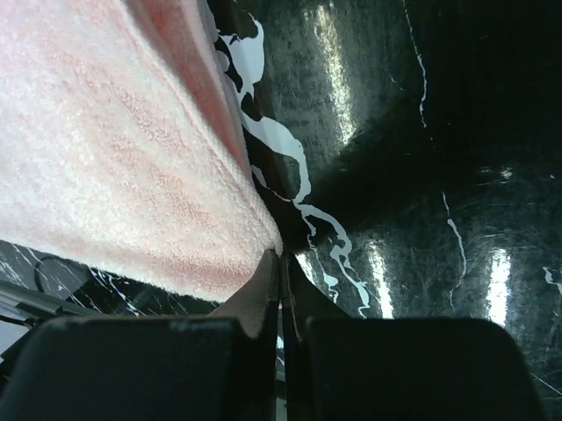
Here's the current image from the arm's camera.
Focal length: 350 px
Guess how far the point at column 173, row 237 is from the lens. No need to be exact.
0.18 metres
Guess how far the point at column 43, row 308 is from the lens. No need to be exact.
0.47 metres
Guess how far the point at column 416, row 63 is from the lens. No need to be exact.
0.09 metres
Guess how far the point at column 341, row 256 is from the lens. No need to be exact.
0.14 metres
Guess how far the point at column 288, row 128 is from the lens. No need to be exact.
0.12 metres
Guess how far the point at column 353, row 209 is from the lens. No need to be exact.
0.13 metres
